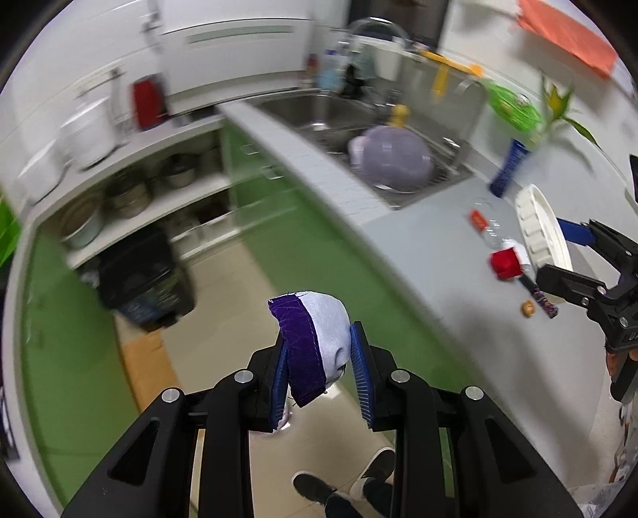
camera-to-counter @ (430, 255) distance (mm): 382
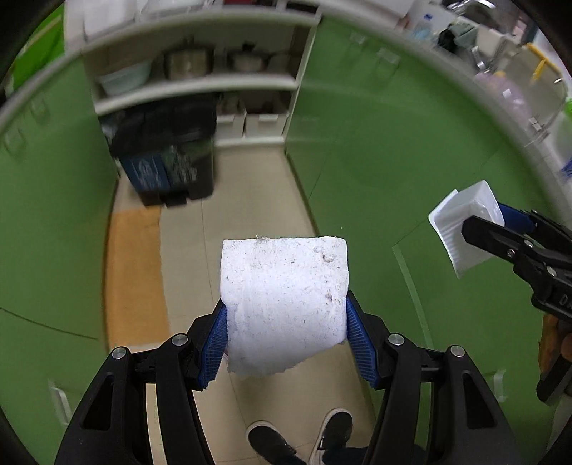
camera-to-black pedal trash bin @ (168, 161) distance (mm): 658
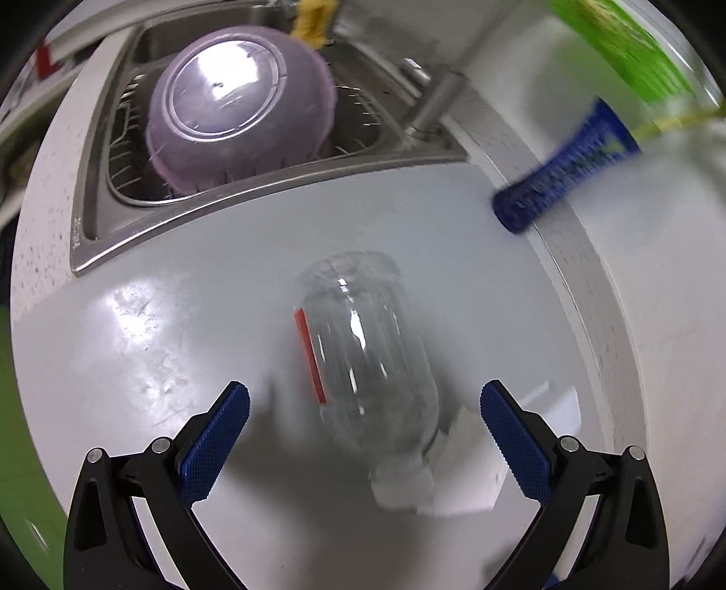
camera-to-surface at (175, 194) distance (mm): 168
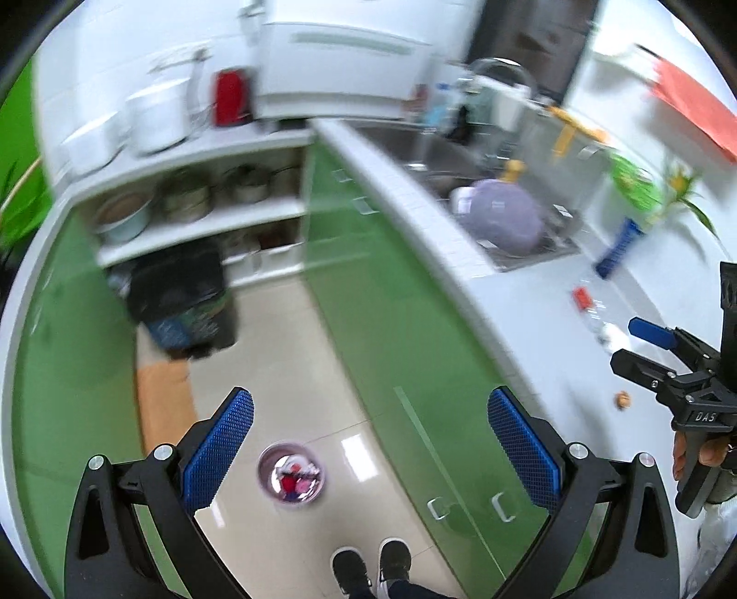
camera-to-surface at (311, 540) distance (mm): 738
